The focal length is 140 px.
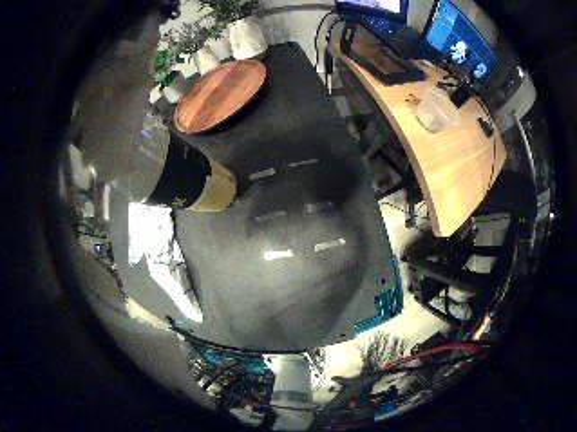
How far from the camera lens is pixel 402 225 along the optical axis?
0.882m

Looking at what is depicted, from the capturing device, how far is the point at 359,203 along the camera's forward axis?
0.657 feet

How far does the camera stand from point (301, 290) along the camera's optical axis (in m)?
0.214

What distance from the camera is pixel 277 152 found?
22.1 centimetres

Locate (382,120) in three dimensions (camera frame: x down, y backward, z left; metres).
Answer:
(-0.334, -0.333, -0.340)

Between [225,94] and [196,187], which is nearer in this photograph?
[196,187]

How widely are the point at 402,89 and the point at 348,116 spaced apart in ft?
2.527

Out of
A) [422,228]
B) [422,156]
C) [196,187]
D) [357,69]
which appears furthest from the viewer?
[422,228]

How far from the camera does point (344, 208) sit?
8.02 inches

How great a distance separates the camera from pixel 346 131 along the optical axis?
0.662ft

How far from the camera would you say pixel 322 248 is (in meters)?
0.209

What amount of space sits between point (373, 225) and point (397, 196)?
1.019 m

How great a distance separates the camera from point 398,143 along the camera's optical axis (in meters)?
0.747

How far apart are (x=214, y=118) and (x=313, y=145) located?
0.682 ft

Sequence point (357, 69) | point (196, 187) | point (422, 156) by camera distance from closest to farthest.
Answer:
point (196, 187) < point (422, 156) < point (357, 69)

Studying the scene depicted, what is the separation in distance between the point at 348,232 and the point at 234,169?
0.740 feet

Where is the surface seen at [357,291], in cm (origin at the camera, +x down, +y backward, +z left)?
(13.3, -20.0, -10.8)

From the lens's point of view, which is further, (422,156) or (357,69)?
(357,69)

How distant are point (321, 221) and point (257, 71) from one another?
1.180 feet

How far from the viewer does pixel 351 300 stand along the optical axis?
0.202m

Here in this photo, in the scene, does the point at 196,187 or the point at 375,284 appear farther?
the point at 375,284

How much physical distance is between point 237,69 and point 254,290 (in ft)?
1.622

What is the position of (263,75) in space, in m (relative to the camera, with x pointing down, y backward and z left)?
(-0.292, -0.188, 0.068)
